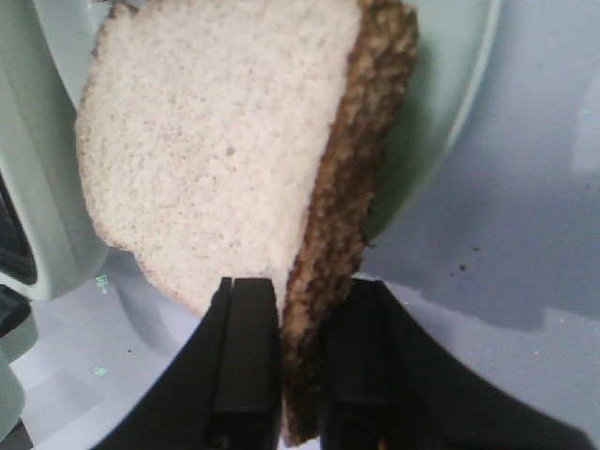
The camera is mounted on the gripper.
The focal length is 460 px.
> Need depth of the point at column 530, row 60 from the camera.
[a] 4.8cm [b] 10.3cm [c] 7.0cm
[b] 10.3cm
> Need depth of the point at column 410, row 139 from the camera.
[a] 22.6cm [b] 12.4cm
[b] 12.4cm
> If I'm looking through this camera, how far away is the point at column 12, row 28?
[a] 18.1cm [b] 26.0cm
[a] 18.1cm
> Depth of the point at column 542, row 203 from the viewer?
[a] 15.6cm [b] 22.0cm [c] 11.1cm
[c] 11.1cm
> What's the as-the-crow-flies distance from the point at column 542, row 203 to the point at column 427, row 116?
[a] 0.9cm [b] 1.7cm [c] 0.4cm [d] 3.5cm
[d] 3.5cm
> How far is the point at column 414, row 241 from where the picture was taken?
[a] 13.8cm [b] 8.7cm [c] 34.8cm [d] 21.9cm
[a] 13.8cm
